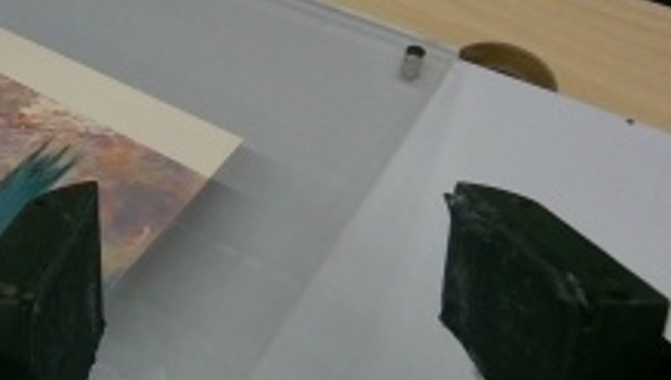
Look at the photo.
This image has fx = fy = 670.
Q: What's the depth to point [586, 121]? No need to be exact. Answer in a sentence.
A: Point [586, 121] has a depth from the camera of 28 centimeters.
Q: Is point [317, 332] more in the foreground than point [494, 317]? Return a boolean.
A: false
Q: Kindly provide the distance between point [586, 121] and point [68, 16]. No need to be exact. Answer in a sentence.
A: From point [586, 121] to point [68, 16] it is 23 centimeters.
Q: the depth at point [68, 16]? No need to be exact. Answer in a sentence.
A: Point [68, 16] lies at roughly 29 centimeters from the camera.
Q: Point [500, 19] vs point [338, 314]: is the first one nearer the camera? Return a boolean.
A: false
